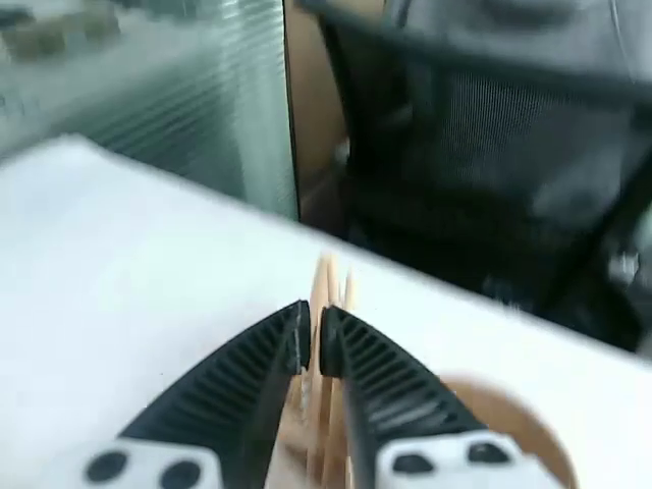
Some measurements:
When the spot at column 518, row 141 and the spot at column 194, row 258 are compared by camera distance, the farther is the spot at column 518, row 141.
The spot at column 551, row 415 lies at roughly 0.366 meters from the camera.
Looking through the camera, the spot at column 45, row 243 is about 0.496 meters away.
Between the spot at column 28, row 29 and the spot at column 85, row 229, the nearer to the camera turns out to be the spot at column 85, row 229.
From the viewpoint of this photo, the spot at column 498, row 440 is 0.078 meters away.
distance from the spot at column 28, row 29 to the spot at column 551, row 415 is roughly 0.880 meters
